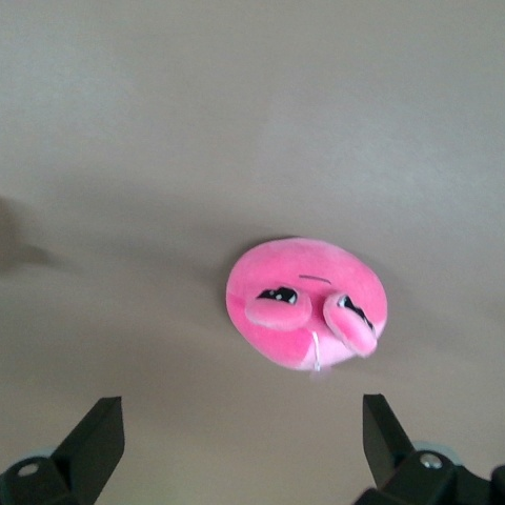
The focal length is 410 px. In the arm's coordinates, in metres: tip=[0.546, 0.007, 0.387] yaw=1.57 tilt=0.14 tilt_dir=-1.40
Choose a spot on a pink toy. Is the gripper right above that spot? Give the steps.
Pink toy: pixel (306, 303)
Where the gripper would land: (291, 275)
Offset right in the image ≈ 0.017 m
Offset up in the image ≈ -0.017 m
Image right, in the arm's axes = (cos(yaw), sin(yaw)) = (cos(1.57), sin(1.57)) = (0.001, 1.000)
Image up, in the arm's axes = (-sin(yaw), cos(yaw)) = (-1.000, 0.001)
Move = offset right × image right + offset up × image up = 0.017 × (0.001, 1.000) + (-0.017) × (-1.000, 0.001) = (0.017, 0.017) m
Target = tip + move = (0.546, 0.007) + (0.017, 0.017) = (0.563, 0.024) m
Distance to move = √(0.017² + 0.017²) = 0.024 m
Lined up (within 0.02 m)? 0.024 ≥ 0.02, so no
